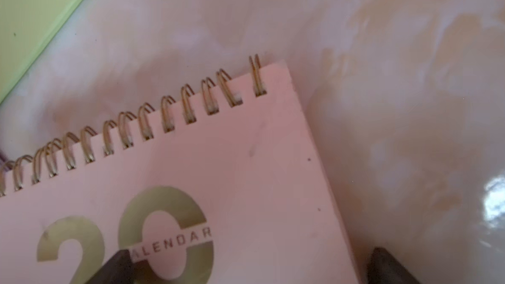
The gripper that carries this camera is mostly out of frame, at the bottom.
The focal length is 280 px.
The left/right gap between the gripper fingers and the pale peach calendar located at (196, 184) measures 1.8 cm to the left.
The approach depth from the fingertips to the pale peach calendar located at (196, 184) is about 1.1 cm.
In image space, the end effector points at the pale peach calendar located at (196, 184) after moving up.
